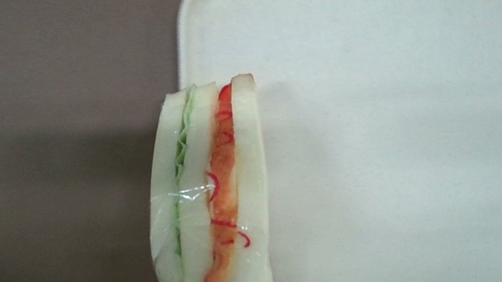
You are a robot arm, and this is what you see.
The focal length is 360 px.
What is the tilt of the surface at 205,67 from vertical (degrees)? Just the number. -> 88
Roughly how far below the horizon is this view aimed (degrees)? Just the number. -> 84
